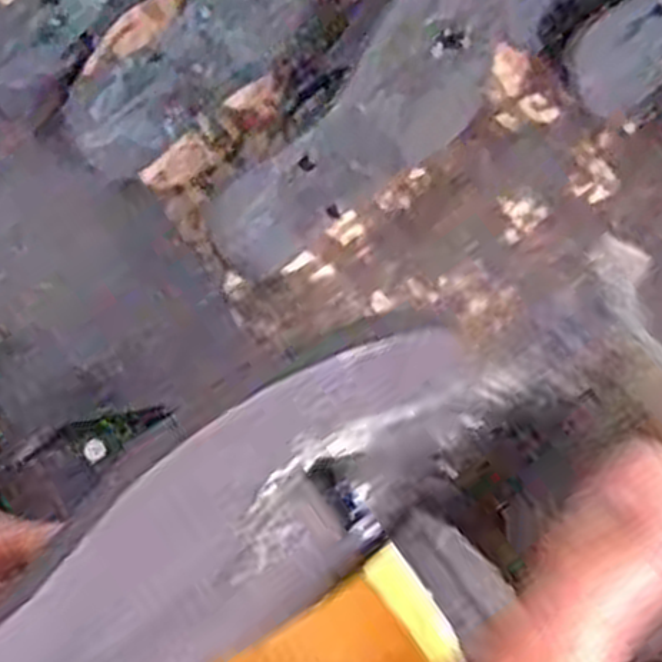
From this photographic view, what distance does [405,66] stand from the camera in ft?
2.372

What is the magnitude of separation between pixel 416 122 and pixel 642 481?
48.3 centimetres

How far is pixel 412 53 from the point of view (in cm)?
72.2

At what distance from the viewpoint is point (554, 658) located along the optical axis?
283 mm

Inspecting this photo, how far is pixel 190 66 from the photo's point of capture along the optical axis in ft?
2.374

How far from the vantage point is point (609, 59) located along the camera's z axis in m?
0.763

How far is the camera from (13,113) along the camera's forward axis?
70.8 centimetres

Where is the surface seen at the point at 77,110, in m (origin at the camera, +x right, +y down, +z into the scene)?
(-0.161, -0.140, 0.708)

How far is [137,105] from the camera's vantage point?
712mm

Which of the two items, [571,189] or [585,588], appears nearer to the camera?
[585,588]

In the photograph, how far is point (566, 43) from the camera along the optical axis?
0.784 metres

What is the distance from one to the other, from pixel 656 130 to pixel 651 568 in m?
0.525

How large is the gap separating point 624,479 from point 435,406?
51mm

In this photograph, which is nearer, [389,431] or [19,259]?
[389,431]

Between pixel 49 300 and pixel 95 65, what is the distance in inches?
6.28

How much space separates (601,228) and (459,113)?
0.117 meters

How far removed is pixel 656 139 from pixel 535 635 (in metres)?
0.531

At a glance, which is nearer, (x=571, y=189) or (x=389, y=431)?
(x=389, y=431)

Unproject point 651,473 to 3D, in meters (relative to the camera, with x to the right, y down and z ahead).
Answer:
(0.076, 0.033, 0.286)

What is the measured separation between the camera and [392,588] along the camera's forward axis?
1.176 ft

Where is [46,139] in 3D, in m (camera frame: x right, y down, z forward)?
(-0.180, -0.121, 0.706)
